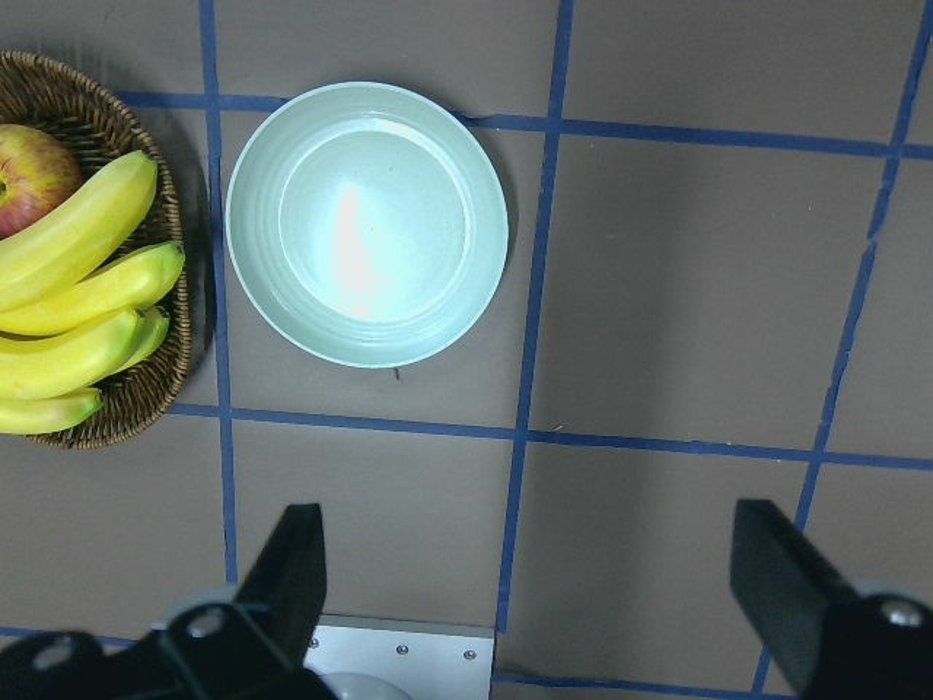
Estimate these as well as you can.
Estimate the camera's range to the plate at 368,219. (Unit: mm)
The depth is 487 millimetres.
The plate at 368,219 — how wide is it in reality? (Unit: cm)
Around 19.3 centimetres, I'd say.
